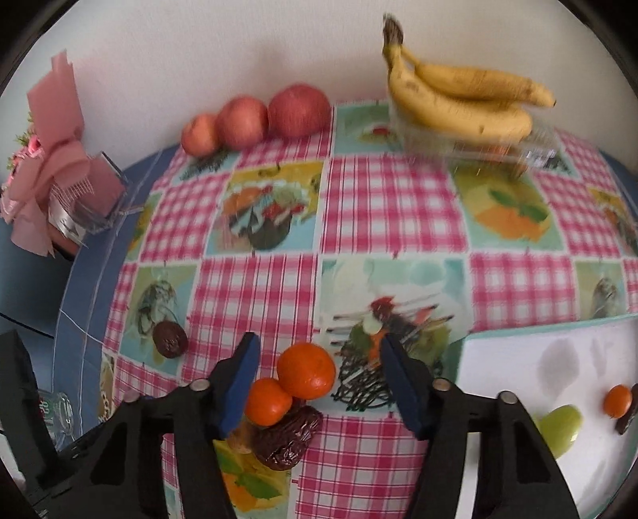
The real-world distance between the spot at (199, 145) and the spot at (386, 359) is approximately 13.8 inches.
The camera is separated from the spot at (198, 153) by 11.7 inches.
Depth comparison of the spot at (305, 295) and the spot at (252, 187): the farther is the spot at (252, 187).
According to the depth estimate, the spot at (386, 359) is 4.1 inches from the camera.
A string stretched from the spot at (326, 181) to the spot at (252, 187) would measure 3.3 inches.
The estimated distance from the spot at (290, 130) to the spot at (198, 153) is 5.9 inches.
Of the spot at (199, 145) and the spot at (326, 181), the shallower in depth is the spot at (326, 181).
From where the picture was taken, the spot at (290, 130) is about 10.0 inches away.
